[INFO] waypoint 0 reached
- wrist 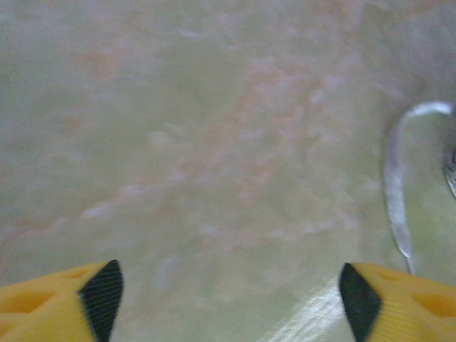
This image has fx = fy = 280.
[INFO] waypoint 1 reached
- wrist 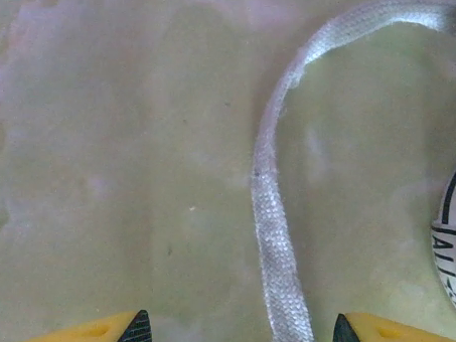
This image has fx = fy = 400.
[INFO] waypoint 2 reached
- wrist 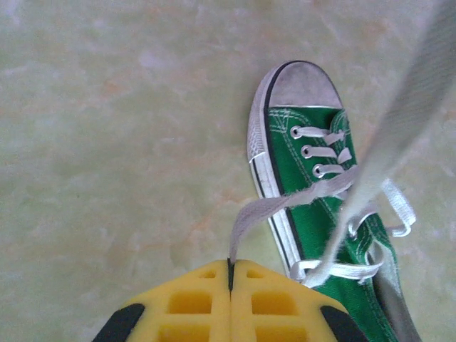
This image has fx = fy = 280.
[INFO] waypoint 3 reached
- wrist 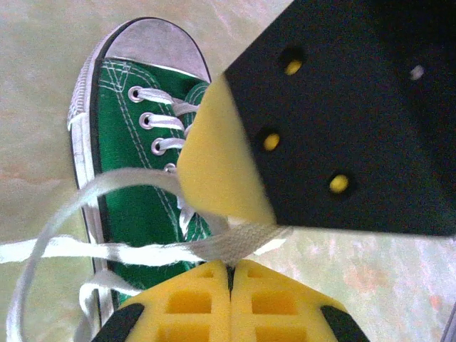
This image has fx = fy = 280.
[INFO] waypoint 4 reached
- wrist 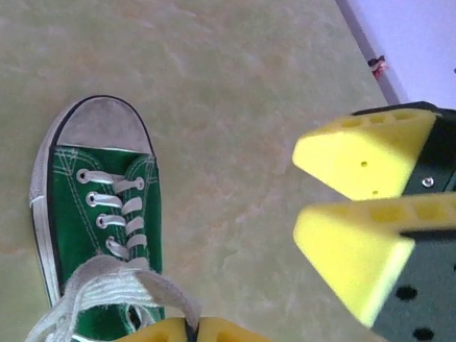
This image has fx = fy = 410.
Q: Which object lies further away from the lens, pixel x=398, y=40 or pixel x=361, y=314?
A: pixel x=398, y=40
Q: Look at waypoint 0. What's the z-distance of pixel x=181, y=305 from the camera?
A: about 16.2 cm
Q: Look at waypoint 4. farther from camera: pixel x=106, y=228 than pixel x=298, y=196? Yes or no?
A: no
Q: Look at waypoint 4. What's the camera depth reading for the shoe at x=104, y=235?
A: about 25.8 cm
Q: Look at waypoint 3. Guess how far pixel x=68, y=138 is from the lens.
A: about 15.8 cm
